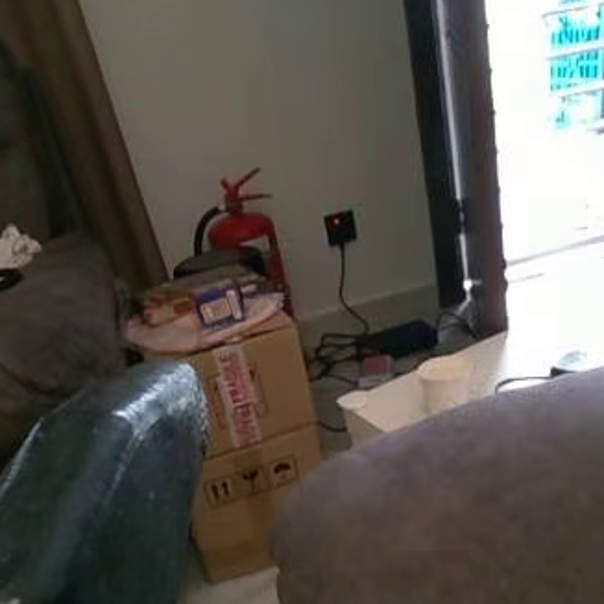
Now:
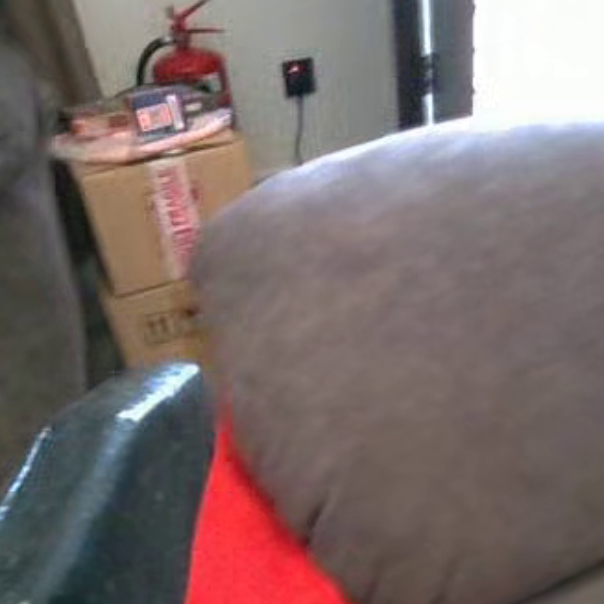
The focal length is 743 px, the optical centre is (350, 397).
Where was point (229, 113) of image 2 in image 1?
[281, 293]
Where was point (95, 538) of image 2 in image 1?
on the gripper
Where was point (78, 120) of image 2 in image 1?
[148, 308]
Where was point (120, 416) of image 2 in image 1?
on the gripper
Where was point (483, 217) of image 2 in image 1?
[505, 547]
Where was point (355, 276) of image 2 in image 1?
out of view
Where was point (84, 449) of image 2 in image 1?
on the gripper
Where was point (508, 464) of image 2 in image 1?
out of view
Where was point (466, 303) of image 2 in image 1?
out of view
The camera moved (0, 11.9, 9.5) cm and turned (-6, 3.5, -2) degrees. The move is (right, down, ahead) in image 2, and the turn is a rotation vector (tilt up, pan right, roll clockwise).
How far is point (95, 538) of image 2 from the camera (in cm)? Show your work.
In image 1: it moves with the camera, so can't triangulate
Estimated depth ~ 6.2 cm
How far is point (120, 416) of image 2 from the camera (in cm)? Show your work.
In image 1: it moves with the camera, so can't triangulate
Estimated depth ~ 7.5 cm
